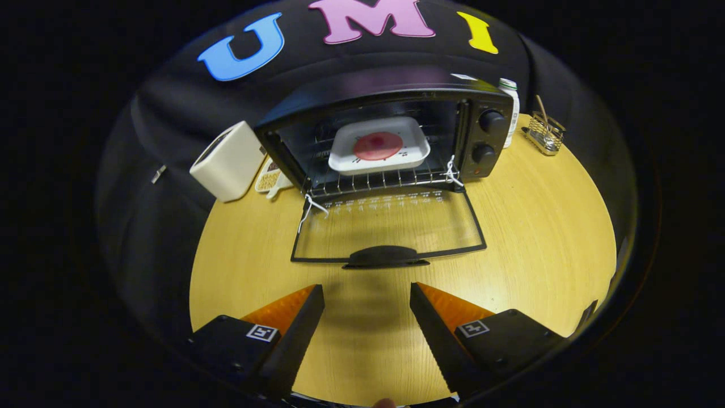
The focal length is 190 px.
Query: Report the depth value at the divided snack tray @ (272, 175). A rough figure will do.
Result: The depth is 43 centimeters.
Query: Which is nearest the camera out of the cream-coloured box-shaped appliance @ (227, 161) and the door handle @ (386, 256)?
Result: Should be the door handle.
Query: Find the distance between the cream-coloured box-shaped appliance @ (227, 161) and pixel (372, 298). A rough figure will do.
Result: Just about 48 centimeters.
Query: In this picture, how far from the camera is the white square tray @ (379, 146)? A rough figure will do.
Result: That's 29 centimeters.
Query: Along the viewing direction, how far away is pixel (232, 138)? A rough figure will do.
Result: Roughly 37 centimeters.
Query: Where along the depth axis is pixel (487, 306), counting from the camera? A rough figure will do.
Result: 17 centimeters from the camera.
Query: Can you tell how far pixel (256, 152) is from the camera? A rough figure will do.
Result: It's roughly 47 centimeters from the lens.
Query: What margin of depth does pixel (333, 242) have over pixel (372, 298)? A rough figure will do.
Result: Around 7 centimeters, I think.
